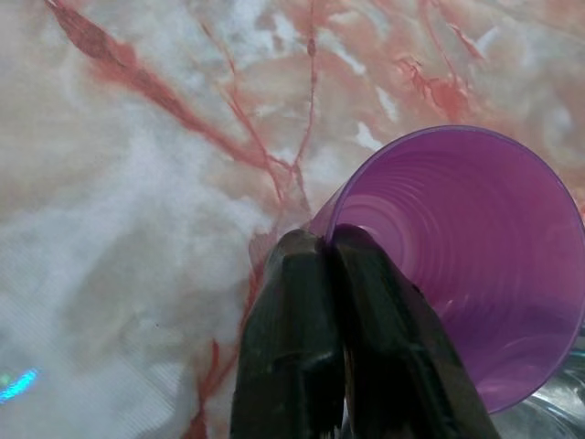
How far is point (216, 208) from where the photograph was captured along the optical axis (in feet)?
0.573

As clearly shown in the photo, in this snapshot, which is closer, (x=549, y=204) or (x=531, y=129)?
(x=549, y=204)

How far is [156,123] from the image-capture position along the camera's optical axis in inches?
6.97

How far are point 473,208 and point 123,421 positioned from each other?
6.26 inches

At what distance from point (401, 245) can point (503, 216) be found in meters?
0.055

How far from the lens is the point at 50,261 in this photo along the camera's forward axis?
0.492 ft

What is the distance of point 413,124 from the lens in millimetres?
219

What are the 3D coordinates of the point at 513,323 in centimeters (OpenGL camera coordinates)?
(6.9, -3.4, -11.5)

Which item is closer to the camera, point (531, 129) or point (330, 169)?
point (330, 169)

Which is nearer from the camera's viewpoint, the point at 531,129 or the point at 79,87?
the point at 79,87

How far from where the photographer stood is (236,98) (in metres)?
0.192

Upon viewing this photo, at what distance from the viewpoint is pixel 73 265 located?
152 millimetres

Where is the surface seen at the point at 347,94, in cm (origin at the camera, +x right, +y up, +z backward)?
(3.1, 7.1, -21.1)

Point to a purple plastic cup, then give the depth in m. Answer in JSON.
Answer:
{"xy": [466, 265], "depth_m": 0.143}

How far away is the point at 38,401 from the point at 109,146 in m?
0.108

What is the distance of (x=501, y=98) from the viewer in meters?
0.245

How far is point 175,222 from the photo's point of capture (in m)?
0.168

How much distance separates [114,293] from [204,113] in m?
0.096
